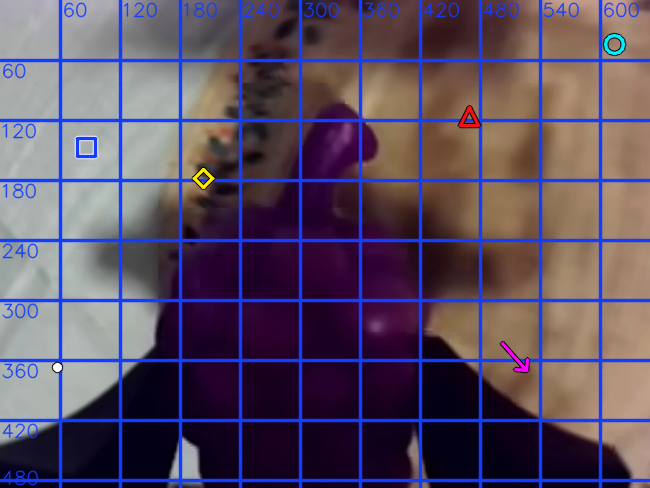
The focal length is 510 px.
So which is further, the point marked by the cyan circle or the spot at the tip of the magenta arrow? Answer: spot at the tip of the magenta arrow
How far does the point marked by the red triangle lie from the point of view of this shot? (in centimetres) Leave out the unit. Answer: 18.3
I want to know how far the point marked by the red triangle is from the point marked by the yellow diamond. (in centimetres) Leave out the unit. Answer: 10.4
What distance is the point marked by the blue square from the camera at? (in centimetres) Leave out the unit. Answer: 19.5
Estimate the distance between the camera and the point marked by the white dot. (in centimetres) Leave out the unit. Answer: 21.4
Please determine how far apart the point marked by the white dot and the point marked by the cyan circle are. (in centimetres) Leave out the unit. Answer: 28.8
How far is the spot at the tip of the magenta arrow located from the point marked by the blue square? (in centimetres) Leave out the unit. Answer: 21.0
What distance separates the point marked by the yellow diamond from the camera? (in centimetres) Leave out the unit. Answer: 18.8
